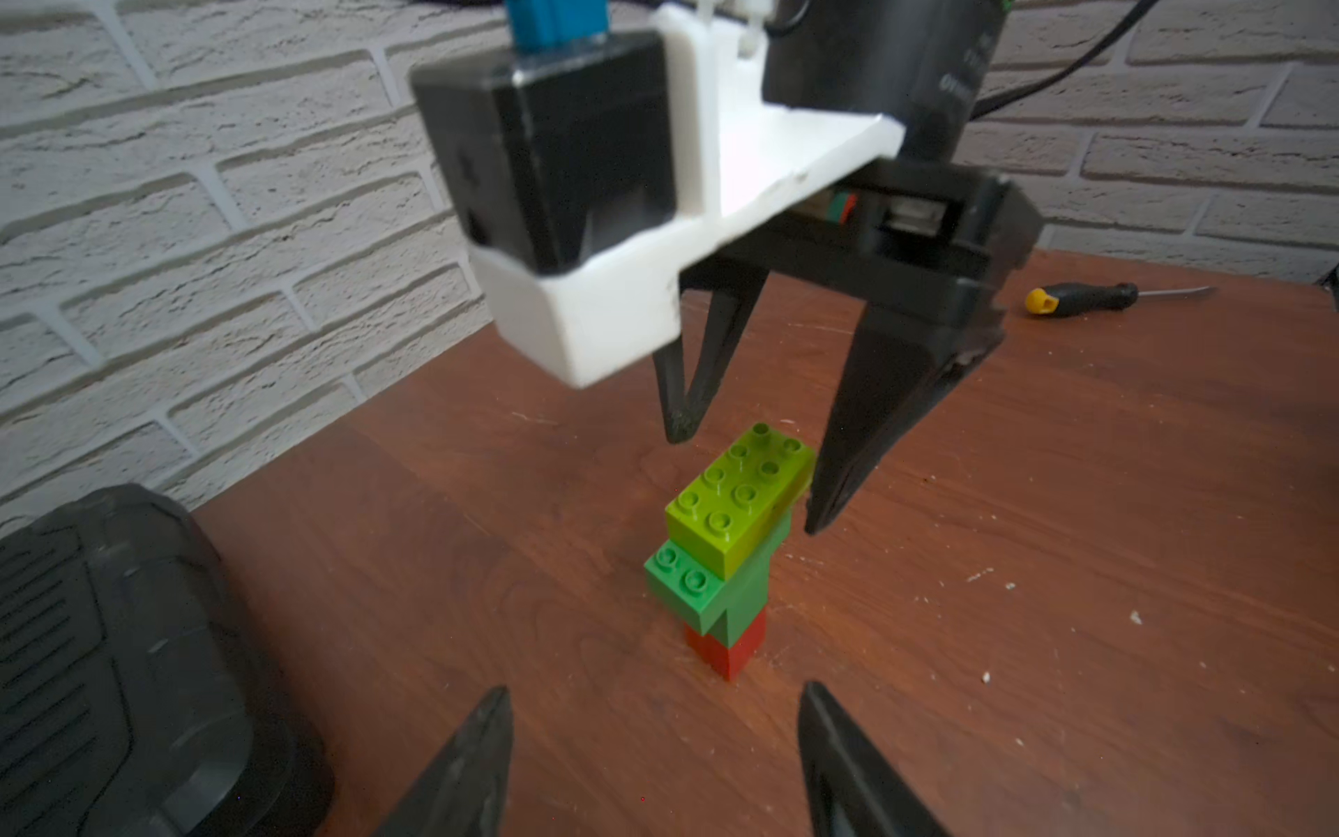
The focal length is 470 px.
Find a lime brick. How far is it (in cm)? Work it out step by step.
Position in the image: (727, 510)
Endpoints: (690, 552), (790, 437)
Size in the image = √((790 − 690)² + (552 − 437)²) = 152 px
Real size ≈ 6.3 cm
Distance from the camera = focal length × real size / size in the image = 470 × 6.3 / 152 = 19.5 cm
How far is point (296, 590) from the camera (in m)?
0.33
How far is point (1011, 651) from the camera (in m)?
0.24
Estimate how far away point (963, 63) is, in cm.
10.6
